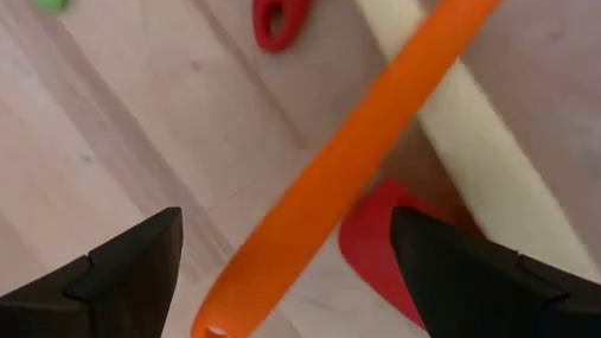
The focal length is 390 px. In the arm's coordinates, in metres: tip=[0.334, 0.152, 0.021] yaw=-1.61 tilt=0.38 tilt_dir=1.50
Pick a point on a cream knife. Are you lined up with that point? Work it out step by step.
Cream knife: at (460, 129)
Going straight down, the gripper lands at: (284, 222)
Error right in the picture ≈ 0.042 m
Error up in the picture ≈ 0.028 m
Picture right, in the arm's axes = (cos(yaw), sin(yaw)) = (cos(-1.61), sin(-1.61)) = (-0.039, -0.999)
Picture up, in the arm's axes = (-sin(yaw), cos(yaw)) = (0.999, -0.039)
Move = error right · picture right + error up · picture up = 0.042 · (-0.039, -0.999) + 0.028 · (0.999, -0.039) = (0.026, -0.043) m
Goal = tip + move = (0.334, 0.152) + (0.026, -0.043) = (0.360, 0.109) m
Distance to move = √(0.026² + (-0.043)²) = 0.050 m
Lined up (within 0.02 m)? 0.050 ≥ 0.02, so no
